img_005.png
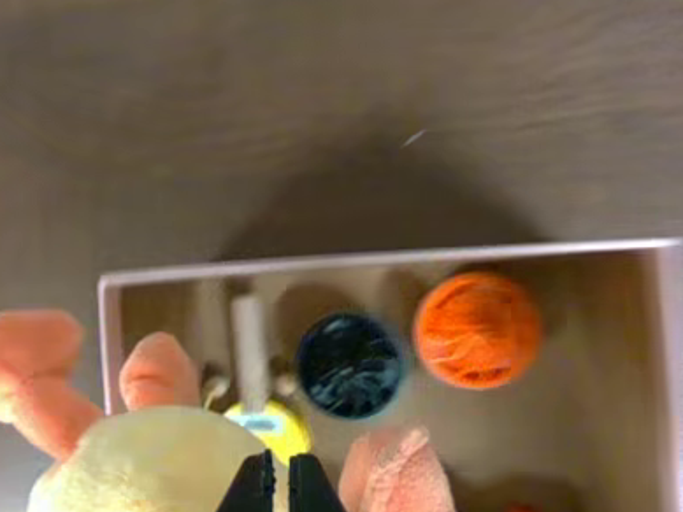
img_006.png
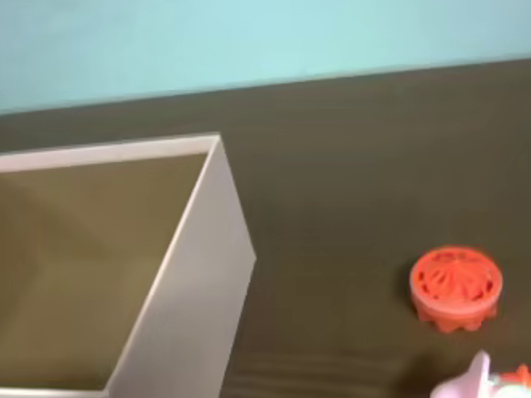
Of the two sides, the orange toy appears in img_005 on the right.
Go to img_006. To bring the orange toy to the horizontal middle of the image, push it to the left.
